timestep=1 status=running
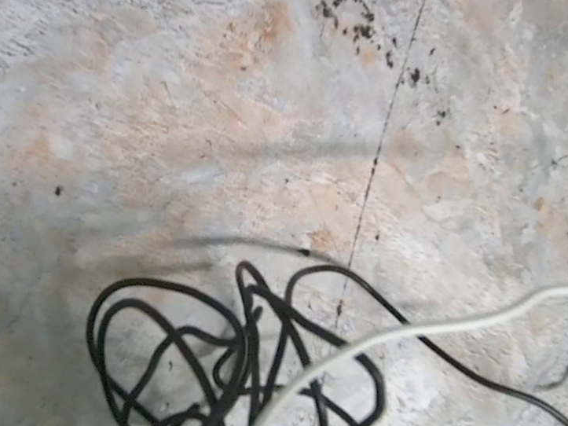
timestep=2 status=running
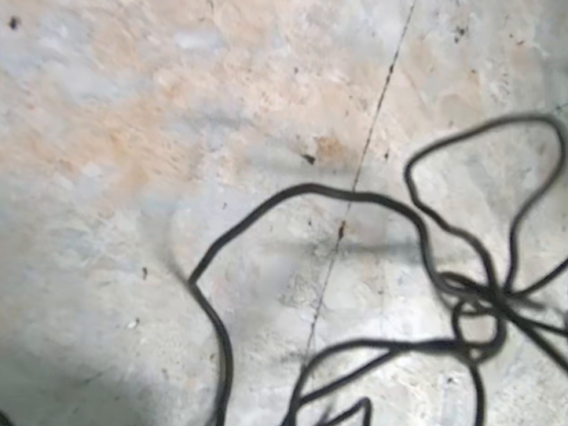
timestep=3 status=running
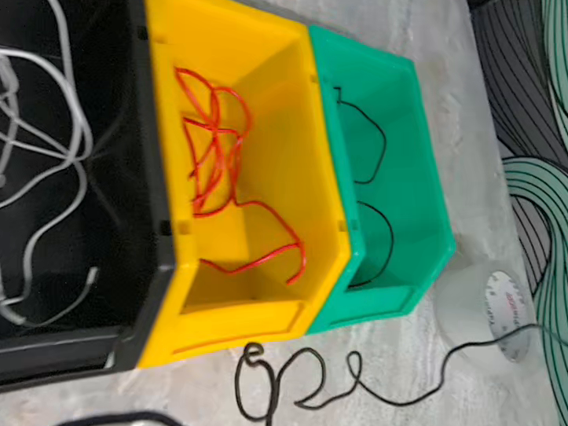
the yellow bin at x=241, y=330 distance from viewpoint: 302 mm.
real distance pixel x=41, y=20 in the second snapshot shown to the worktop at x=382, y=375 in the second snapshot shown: 113 mm.
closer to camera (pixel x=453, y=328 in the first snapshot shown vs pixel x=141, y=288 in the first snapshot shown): Pixel x=141, y=288 in the first snapshot shown.
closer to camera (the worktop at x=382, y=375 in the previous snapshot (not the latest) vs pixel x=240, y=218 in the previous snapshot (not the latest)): Pixel x=240, y=218 in the previous snapshot (not the latest).
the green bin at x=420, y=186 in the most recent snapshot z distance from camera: 411 mm.
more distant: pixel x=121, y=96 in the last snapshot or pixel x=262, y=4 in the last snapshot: Pixel x=262, y=4 in the last snapshot.
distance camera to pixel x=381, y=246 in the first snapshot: 169 mm.
